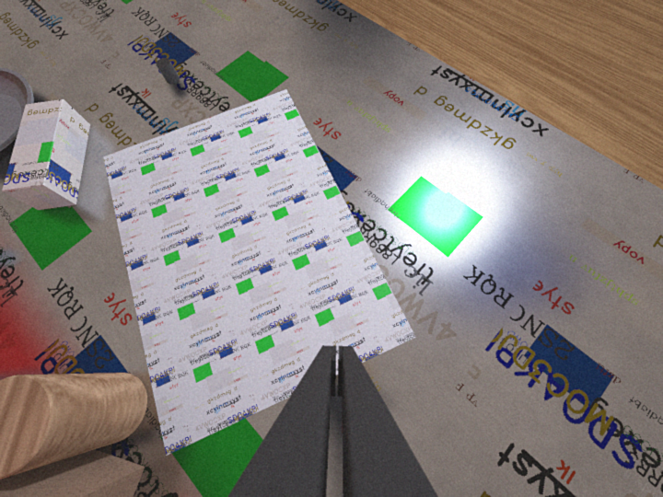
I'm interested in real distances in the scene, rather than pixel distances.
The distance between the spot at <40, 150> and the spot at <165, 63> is 154 mm.
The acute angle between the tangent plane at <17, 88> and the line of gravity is 62°.
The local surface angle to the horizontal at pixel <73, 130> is 90°.
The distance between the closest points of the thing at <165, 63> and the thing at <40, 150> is 96 mm.
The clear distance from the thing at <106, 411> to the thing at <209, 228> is 5 mm.
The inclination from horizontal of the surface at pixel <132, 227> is 0°.
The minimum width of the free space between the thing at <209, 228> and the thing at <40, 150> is 20 mm.
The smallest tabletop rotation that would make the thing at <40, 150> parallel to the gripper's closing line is 81°.
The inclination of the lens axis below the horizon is 69°.
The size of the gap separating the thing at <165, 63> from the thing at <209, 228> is 68 mm.
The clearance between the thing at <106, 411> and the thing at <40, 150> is 176 mm.
